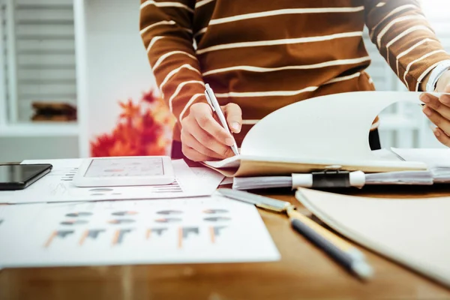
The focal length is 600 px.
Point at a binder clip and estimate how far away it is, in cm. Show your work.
Position in the image: (331, 178)
Edge pixels: (313, 179), (349, 178)
Apparent span = √((349 - 313)² + (179 - 178)²) = 36 px
Physical span ≈ 5.3 cm
Distance = focal length · physical span / apparent span = 600 · 5.3 / 36 = 88.3 cm
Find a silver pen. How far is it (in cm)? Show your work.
Position in the image: (219, 113)
Edge pixels: (205, 85), (238, 154)
Apparent span = √((238 - 205)² + (154 - 85)²) = 76 px
Physical span ≈ 12.5 cm
Distance = focal length · physical span / apparent span = 600 · 12.5 / 76 = 98.7 cm
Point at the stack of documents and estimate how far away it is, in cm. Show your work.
Position in the image: (369, 181)
Edge pixels: (232, 185), (432, 178)
Apparent span = √((432 - 232)² + (185 - 178)²) = 200 px
Physical span ≈ 28.8 cm
Distance = focal length · physical span / apparent span = 600 · 28.8 / 200 = 86.4 cm
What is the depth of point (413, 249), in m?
0.642
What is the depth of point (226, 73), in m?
1.300
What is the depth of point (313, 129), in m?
0.965
